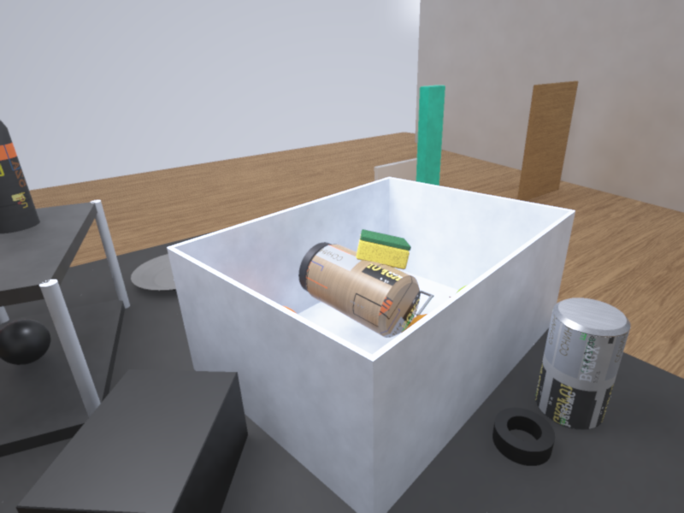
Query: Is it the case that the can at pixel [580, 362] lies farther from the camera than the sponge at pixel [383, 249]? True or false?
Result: False
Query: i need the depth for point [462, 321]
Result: 36.8 centimetres
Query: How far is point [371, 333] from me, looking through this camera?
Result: 59.3 centimetres
